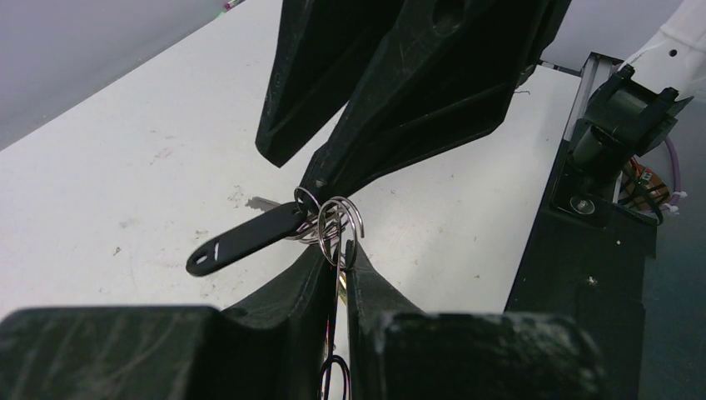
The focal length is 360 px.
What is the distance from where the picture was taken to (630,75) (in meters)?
0.39

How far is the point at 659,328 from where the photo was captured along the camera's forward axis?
37.5 centimetres

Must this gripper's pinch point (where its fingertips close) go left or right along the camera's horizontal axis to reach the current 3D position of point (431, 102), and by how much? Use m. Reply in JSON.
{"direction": "right", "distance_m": 0.031}

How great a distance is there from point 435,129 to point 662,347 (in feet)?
1.35

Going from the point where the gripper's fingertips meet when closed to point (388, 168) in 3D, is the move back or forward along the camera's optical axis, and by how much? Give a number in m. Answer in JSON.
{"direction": "back", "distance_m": 0.019}

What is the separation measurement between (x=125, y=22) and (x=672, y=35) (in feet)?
2.60

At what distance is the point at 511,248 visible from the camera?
1.423ft

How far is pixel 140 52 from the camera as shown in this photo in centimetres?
68.2

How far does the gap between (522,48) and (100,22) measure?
2.420ft

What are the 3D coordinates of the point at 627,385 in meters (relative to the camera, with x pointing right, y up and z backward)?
(0.265, -0.173, -0.341)

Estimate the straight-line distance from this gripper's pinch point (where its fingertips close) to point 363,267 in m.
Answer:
0.04

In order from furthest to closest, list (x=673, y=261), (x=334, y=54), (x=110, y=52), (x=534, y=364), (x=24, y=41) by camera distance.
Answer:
1. (x=110, y=52)
2. (x=24, y=41)
3. (x=673, y=261)
4. (x=334, y=54)
5. (x=534, y=364)

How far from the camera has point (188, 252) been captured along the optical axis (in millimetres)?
426

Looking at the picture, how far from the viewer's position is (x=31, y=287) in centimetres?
39.8

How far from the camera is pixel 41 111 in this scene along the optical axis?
22.82 inches

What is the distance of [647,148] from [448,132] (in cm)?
41.9

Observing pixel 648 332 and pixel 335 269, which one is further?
pixel 648 332

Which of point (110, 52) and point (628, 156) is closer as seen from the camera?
point (628, 156)

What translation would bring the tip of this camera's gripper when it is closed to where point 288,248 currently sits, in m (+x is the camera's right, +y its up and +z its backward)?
(-0.069, -0.036, -0.281)

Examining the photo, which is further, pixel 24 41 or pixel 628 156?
pixel 24 41

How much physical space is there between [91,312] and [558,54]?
852 mm

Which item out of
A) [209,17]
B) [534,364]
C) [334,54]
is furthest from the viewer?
[209,17]

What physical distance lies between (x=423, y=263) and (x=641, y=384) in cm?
23.5

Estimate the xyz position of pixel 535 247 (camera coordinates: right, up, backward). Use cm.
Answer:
(22.2, -5.2, -43.1)

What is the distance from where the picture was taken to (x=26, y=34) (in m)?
0.53

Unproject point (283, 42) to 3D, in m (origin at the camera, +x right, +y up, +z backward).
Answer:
(-0.022, 0.054, -0.119)

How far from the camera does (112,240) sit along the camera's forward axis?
435mm
